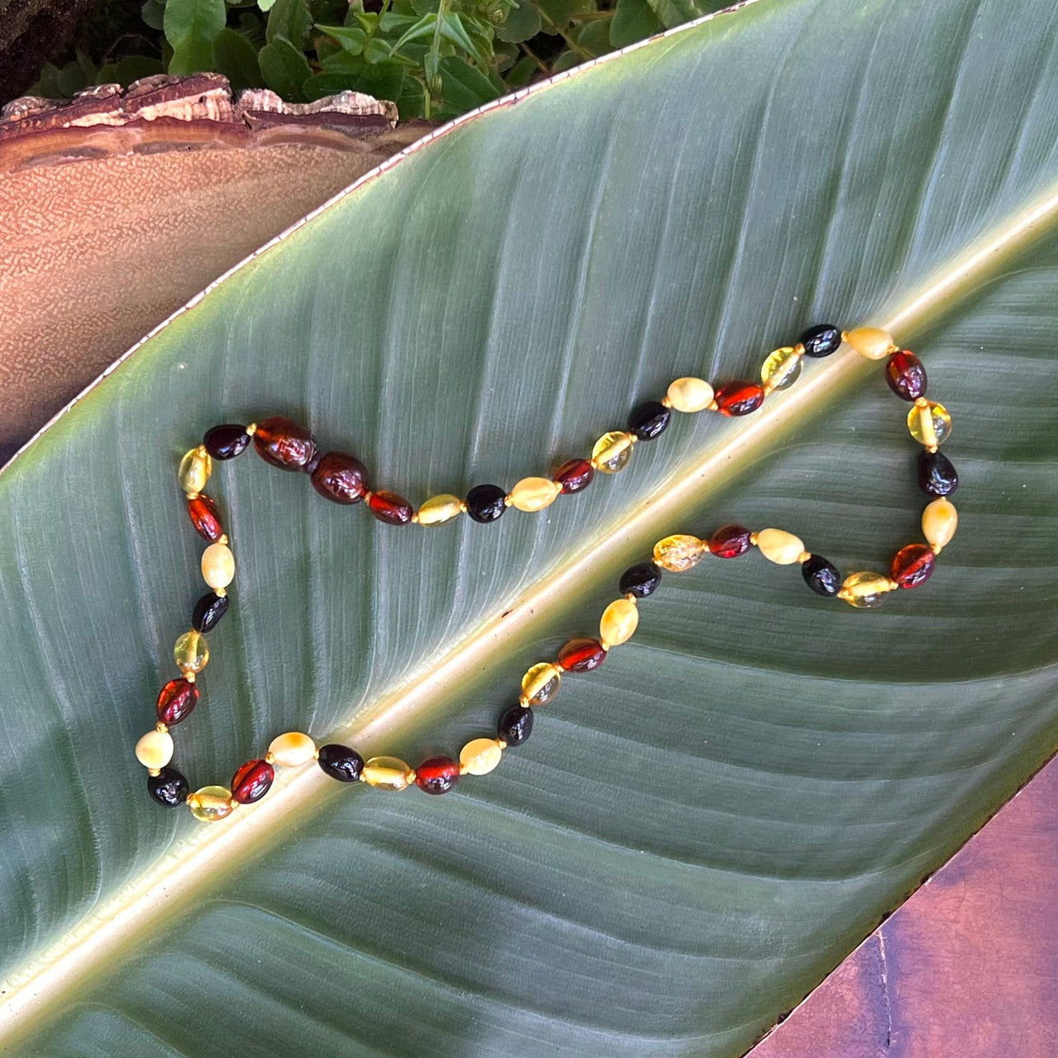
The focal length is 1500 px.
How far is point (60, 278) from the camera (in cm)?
23.3
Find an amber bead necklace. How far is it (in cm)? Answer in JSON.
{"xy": [529, 495], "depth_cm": 22.8}
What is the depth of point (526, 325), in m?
0.227
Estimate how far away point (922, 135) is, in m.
0.223
